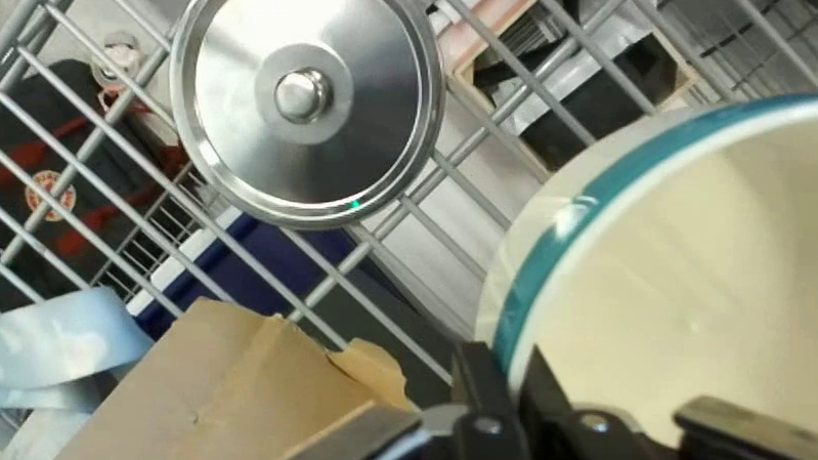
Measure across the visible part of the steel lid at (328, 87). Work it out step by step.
Real span ≈ 9.8 cm
Edge pixels: (171, 87), (441, 87)
Span in pixels = 441 - 171 = 270 px
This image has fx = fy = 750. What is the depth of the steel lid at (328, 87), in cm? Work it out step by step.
Depth = focal length · real span / span in pixels = 750 · 9.8 / 270 = 27.2 cm
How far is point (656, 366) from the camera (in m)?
0.219
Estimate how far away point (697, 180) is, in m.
0.196
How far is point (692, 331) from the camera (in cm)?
21.9
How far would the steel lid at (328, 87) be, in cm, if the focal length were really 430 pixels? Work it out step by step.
Depth = focal length · real span / span in pixels = 430 · 9.8 / 270 = 15.6 cm
